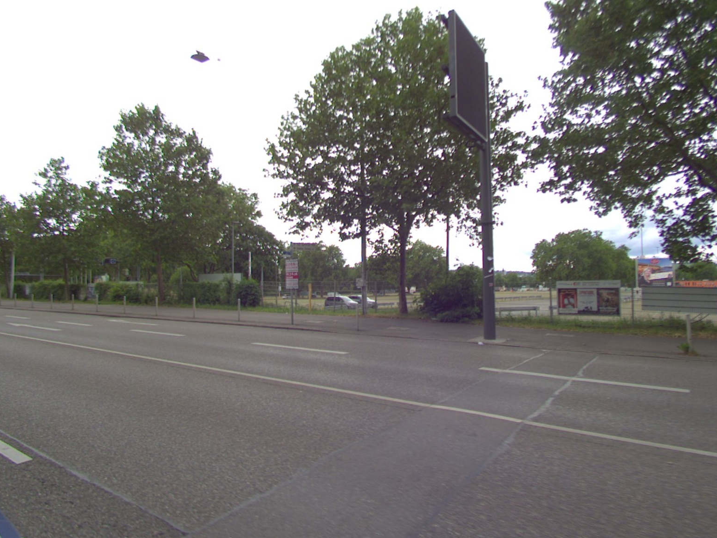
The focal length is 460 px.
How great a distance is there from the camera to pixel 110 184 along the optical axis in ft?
94.0

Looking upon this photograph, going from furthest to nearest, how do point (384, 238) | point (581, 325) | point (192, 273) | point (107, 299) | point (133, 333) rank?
point (192, 273)
point (107, 299)
point (384, 238)
point (581, 325)
point (133, 333)

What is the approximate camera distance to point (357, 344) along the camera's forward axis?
11841 mm

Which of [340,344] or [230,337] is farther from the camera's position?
[230,337]

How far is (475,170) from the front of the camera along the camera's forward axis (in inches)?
635

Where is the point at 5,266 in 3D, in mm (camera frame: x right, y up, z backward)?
(-33384, 241, -42865)

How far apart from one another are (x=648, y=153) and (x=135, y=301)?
101 feet

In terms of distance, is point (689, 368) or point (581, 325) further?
point (581, 325)

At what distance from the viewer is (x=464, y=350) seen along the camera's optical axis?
36.0 ft

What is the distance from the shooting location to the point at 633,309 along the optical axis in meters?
15.4

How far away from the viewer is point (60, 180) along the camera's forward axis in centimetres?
3627

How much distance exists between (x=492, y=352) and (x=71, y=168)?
38.6 m

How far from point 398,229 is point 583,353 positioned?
10712 mm

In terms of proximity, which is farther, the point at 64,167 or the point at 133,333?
the point at 64,167

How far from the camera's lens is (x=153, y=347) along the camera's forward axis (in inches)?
431

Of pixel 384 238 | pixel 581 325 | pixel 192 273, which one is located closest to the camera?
pixel 581 325

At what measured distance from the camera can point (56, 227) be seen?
35.1 m

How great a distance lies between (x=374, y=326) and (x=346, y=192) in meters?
5.12

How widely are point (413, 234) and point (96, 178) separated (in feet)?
67.3

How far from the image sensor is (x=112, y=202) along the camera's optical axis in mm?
26847

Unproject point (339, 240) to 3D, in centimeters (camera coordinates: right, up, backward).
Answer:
(-82, 113, -1941)

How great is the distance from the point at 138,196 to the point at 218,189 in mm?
4918

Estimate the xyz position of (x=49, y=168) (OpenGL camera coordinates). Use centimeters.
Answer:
(-2461, 779, -3616)
